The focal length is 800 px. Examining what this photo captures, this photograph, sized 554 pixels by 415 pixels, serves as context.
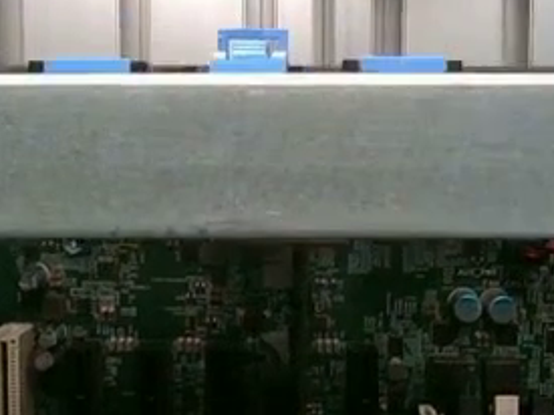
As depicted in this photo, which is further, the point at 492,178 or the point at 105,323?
the point at 105,323

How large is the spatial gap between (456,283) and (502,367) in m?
0.027

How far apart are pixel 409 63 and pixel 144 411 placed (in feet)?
0.548

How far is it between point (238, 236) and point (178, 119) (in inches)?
0.53

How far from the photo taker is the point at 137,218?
81mm

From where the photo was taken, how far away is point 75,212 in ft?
0.267

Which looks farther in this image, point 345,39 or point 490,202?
point 345,39

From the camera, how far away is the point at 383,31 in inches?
9.66

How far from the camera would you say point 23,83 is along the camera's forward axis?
79 mm

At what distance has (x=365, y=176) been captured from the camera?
0.080 meters

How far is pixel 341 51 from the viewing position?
245 mm

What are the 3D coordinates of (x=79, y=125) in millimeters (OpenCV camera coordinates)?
(-20, -8, 80)

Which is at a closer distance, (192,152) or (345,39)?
(192,152)

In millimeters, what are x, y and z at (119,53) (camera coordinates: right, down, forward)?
(-49, -48, 245)

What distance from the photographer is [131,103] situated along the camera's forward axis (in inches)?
3.13

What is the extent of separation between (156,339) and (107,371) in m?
0.018

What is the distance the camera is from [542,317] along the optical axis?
232 millimetres

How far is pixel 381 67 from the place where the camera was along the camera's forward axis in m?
0.100

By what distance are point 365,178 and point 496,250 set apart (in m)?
0.162

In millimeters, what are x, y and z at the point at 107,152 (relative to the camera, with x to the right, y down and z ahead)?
(-17, -6, 80)
